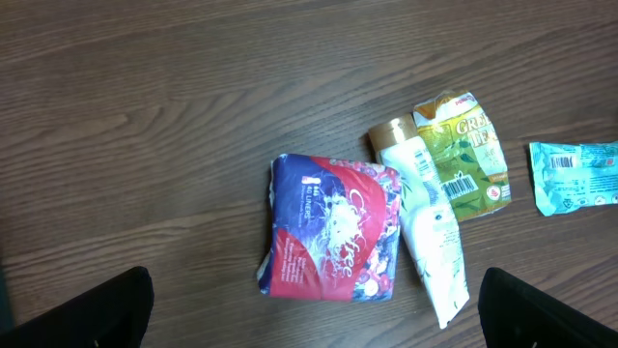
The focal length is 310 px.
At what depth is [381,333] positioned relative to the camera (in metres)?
0.337

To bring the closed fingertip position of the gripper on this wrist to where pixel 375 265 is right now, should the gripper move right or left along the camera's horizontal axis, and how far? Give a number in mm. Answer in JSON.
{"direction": "right", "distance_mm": 60}

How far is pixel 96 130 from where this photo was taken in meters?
0.334

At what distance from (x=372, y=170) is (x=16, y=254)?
0.366 meters

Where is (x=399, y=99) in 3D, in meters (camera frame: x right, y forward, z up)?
(0.104, 0.367, 0.089)

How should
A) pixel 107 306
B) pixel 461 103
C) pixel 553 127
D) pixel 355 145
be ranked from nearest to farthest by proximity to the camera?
pixel 107 306
pixel 461 103
pixel 355 145
pixel 553 127

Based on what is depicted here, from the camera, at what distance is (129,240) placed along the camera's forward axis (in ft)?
1.066

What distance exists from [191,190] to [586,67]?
0.505 m

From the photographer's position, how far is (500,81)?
15.00 inches

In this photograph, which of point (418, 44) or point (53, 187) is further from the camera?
point (418, 44)

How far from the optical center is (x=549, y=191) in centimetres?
36.0

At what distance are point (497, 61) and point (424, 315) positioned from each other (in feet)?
1.036

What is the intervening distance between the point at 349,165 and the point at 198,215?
6.61 inches

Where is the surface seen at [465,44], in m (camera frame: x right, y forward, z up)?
(0.191, 0.383, 0.160)

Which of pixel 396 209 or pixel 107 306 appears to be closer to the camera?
pixel 107 306

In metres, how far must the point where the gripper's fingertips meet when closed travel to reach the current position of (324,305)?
0.263

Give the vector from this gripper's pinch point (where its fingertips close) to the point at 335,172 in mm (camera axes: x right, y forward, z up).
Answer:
(24, 198, 36)

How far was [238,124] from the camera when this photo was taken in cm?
34.8

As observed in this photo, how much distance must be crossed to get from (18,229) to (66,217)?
46mm

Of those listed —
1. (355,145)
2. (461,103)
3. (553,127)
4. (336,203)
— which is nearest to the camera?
(336,203)

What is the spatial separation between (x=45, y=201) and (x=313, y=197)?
0.280 metres

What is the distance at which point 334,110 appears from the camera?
0.359 m

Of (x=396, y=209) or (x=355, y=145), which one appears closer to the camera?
(x=396, y=209)

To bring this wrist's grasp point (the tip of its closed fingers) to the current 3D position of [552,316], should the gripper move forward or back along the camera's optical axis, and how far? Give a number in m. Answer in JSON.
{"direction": "back", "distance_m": 0.030}

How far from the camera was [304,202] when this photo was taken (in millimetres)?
286

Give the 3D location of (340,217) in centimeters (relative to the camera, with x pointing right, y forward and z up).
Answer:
(2.7, 28.0, -3.7)

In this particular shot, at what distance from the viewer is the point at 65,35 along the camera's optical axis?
34.3 cm
